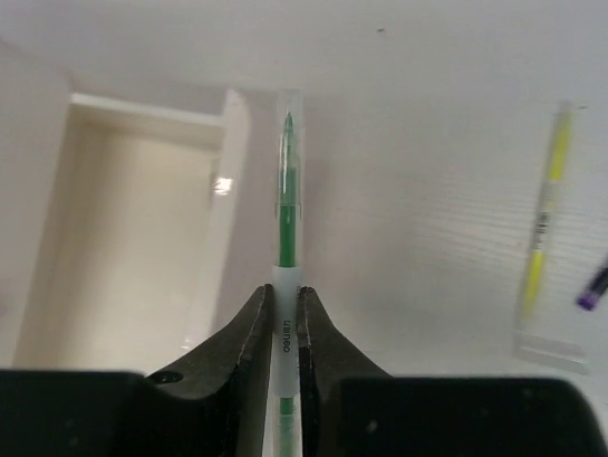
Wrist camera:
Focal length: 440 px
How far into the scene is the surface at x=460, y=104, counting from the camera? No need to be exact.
Approximately 32 cm.
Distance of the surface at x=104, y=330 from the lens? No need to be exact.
Approximately 31 cm.
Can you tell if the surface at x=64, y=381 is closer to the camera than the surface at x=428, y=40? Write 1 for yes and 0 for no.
1
